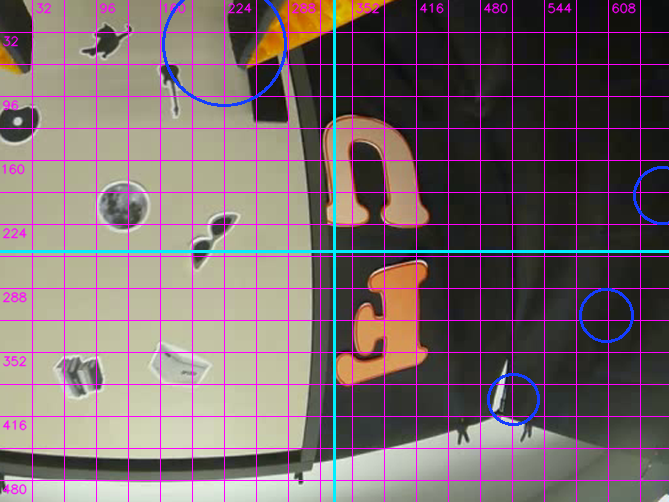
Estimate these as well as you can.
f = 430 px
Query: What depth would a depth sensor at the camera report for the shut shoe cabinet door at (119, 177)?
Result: Roughly 11.8 inches.
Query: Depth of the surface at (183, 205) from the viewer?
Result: The depth is 12.6 inches.
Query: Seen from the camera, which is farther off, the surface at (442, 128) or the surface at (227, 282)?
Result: I'd go with the surface at (442, 128).
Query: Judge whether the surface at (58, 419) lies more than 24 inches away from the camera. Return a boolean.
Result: false
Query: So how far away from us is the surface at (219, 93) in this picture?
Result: I'd estimate 12.9 inches.
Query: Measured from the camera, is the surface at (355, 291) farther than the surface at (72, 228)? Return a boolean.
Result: true
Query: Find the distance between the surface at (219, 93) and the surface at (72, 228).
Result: Approximately 7.1 inches.
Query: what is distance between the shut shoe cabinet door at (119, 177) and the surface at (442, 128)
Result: roughly 36.2 inches
